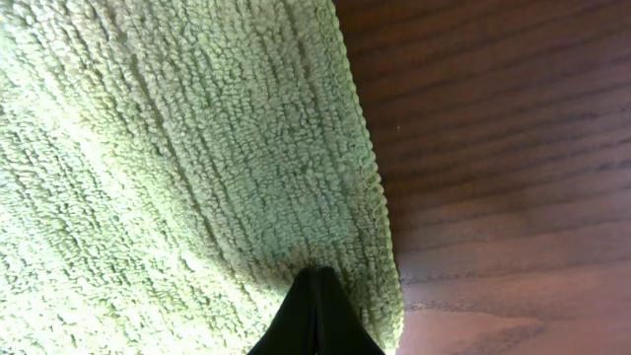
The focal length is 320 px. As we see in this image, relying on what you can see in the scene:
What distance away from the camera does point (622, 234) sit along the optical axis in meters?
0.084

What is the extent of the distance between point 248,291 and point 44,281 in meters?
0.061

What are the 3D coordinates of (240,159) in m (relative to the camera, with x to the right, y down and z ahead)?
(-0.019, -0.004, 0.082)

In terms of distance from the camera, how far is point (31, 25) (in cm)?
7.2

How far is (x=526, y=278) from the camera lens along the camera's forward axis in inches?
3.56

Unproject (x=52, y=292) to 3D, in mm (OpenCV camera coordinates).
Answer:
(-79, 35, 96)

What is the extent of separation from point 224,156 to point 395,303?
6.5cm

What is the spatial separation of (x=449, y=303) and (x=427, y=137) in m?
0.052

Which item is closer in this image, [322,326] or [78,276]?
[322,326]

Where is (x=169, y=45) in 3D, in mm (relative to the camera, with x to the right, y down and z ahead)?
(-33, -30, 73)

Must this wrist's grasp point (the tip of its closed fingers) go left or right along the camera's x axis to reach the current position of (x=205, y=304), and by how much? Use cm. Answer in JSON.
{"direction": "left", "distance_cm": 3.2}

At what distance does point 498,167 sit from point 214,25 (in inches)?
3.02

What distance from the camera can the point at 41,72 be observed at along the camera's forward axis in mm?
75

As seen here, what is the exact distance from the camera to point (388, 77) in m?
0.076

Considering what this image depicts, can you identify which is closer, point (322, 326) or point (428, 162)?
point (322, 326)

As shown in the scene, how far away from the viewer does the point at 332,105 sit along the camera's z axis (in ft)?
0.253

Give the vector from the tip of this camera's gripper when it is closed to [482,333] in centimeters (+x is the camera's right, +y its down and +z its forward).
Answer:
(5.3, 1.4, 0.3)

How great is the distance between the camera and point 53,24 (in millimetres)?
72

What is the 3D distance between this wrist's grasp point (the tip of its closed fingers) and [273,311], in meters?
0.013

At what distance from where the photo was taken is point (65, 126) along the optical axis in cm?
8.0

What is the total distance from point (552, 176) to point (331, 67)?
62mm

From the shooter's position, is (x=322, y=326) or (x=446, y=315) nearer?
(x=322, y=326)

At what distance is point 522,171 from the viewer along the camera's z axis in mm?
81

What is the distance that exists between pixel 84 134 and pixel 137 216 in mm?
25
